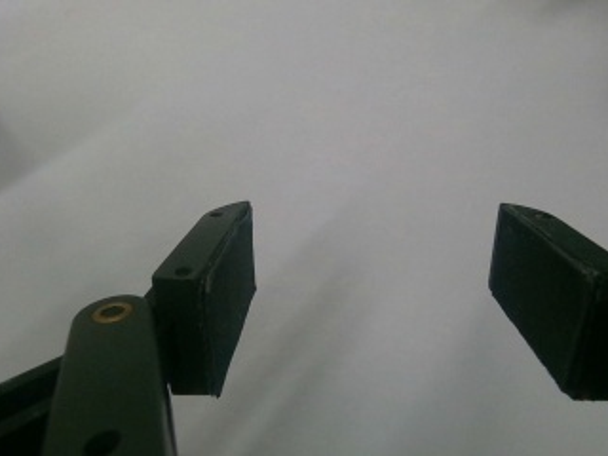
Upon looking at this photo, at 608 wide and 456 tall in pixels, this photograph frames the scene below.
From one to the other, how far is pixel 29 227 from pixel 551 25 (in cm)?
32.7

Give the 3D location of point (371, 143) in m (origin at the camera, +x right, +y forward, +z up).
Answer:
(0.034, 0.203, 0.042)

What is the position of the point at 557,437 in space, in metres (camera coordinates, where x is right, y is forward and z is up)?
(0.094, 0.146, -0.078)

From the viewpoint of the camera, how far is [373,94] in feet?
0.72

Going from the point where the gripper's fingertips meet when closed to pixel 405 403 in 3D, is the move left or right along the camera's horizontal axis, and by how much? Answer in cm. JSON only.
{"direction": "right", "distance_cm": 1.9}

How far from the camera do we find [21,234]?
165mm

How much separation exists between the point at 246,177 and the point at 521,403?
5.71 inches

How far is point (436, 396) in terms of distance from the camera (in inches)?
5.90

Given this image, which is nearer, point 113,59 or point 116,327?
point 116,327

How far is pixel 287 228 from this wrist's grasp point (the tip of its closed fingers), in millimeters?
70

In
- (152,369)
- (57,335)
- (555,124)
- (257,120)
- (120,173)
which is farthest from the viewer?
(555,124)

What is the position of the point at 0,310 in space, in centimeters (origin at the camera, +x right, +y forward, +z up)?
(-10.6, 15.1, -2.9)

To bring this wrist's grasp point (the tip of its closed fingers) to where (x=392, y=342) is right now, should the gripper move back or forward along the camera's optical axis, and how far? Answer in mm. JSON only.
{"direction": "forward", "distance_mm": 47}

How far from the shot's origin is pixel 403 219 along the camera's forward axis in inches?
7.26

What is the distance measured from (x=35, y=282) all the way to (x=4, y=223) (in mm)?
29

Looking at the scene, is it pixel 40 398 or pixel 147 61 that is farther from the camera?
pixel 147 61

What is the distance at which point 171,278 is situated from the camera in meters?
0.07

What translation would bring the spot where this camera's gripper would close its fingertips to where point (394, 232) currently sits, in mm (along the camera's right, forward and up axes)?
(22, 70, 0)

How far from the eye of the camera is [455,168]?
0.660 feet

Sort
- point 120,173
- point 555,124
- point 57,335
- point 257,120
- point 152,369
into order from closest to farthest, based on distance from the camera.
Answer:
point 152,369, point 57,335, point 120,173, point 257,120, point 555,124

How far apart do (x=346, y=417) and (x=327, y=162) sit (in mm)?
110

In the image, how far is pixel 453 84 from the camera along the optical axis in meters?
0.23

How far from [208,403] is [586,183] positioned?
20.9cm

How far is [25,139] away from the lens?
0.605 feet

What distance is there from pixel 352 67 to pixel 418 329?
0.481ft

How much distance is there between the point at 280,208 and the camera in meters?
0.18

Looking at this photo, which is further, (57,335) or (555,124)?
(555,124)
